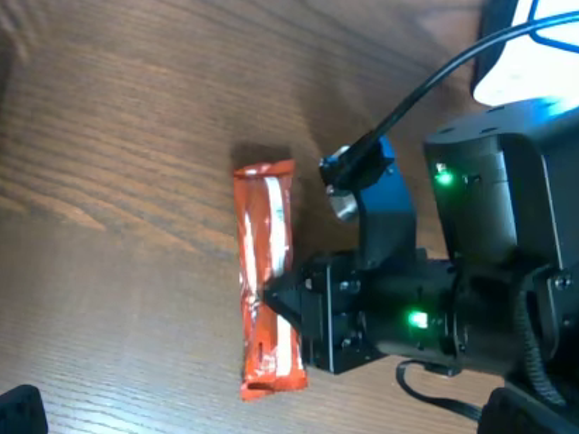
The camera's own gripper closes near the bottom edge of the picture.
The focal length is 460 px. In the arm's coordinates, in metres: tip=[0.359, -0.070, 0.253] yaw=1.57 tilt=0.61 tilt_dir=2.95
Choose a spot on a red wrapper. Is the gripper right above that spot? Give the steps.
Red wrapper: at (274, 364)
Where the gripper would land: (212, 343)
Error right in the image ≈ 0.044 m
Error up in the image ≈ -0.013 m
Image right, in the arm's axes = (cos(yaw), sin(yaw)) = (cos(1.57), sin(1.57)) = (0.001, 1.000)
Image up, in the arm's axes = (-sin(yaw), cos(yaw)) = (-1.000, 0.001)
Move = error right · image right + error up · image up = 0.044 · (0.001, 1.000) + (-0.013) · (-1.000, 0.001) = (0.013, 0.044) m
Target = tip + move = (0.359, -0.070) + (0.013, 0.044) = (0.372, -0.026) m
Length of the move = √(0.013² + 0.044²) = 0.046 m
Lined up (within 0.02 m)? 0.046 ≥ 0.02, so no
